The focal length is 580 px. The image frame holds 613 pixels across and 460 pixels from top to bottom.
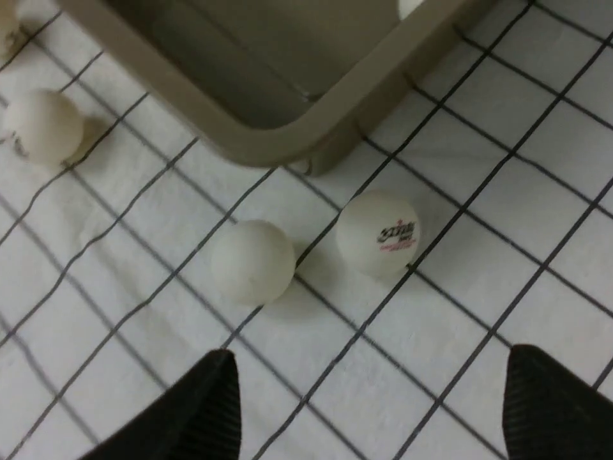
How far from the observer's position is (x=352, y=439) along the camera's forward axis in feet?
0.843

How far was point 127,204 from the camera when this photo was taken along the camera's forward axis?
331 mm

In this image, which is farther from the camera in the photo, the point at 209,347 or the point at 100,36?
the point at 209,347

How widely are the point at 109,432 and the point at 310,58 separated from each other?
224 millimetres

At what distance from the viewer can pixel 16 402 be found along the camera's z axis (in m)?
0.301

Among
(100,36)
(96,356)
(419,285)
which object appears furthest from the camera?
(96,356)

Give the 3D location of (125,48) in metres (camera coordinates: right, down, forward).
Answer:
(-0.075, -0.076, 0.252)

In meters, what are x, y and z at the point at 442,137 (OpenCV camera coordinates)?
(0.072, -0.050, 0.305)

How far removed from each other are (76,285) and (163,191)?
67 mm

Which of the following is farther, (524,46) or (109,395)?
(524,46)

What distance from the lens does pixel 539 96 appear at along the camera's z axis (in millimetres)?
301

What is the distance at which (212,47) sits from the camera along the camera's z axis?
35.4cm

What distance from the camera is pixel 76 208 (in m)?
0.337

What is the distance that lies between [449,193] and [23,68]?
281 mm

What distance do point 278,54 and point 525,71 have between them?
13.9 cm

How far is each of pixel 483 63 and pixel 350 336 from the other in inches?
6.56

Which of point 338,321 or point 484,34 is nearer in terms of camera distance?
point 338,321

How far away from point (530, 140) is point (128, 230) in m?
0.219

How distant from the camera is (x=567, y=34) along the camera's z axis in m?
0.311

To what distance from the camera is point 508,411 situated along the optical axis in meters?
0.111

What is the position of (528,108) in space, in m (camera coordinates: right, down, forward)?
(0.117, -0.064, 0.300)

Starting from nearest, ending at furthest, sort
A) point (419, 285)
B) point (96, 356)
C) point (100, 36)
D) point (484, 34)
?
1. point (100, 36)
2. point (419, 285)
3. point (96, 356)
4. point (484, 34)

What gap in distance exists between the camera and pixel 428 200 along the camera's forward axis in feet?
0.960
